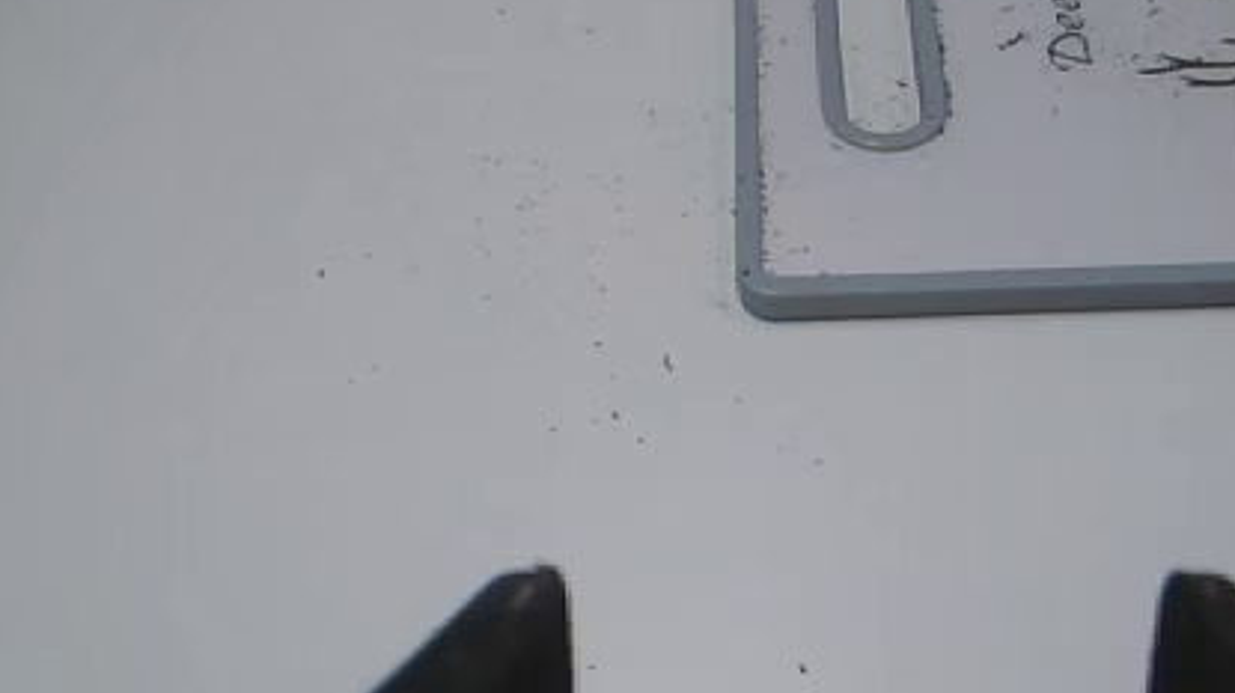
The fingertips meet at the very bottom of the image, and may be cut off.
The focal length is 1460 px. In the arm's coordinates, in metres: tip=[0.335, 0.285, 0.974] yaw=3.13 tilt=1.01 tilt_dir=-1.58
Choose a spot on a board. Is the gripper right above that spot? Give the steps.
Board: at (757, 69)
Spot straight below the gripper: below the image
Error right in the image ≈ -0.030 m
Error up in the image ≈ 0.303 m
Image right, in the arm's axes = (cos(yaw), sin(yaw)) = (cos(3.13), sin(3.13)) = (-1.000, 0.012)
Image up, in the arm's axes = (-sin(yaw), cos(yaw)) = (-0.012, -1.000)
Move = error right × image right + error up × image up = -0.030 × (-1.000, 0.012) + 0.303 × (-0.012, -1.000) = (0.026, -0.303) m
New position = tip + move = (0.335, 0.285) + (0.026, -0.303) = (0.361, -0.018) m
Length of the move = √(0.026² + (-0.303)²) = 0.304 m
Lined up (within 0.02 m)? 0.304 ≥ 0.02, so no
